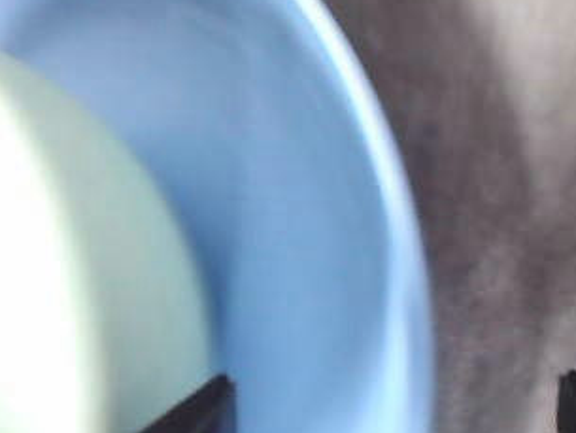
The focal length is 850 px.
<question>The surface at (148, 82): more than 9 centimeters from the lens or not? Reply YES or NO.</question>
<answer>YES</answer>
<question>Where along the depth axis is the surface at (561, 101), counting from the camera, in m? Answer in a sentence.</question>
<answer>The surface at (561, 101) sits 0.142 meters from the camera.</answer>
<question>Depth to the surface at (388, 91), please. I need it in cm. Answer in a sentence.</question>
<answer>The distance between the lens and the surface at (388, 91) is 16.3 centimeters.</answer>
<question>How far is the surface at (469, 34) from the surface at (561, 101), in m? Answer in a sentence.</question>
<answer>Going straight from the surface at (469, 34) to the surface at (561, 101) covers 0.022 meters.</answer>
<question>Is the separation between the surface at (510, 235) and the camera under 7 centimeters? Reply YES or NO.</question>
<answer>NO</answer>
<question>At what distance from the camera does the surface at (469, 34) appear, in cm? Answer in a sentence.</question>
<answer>Along the camera's viewing axis, the surface at (469, 34) is 15.3 centimeters out.</answer>
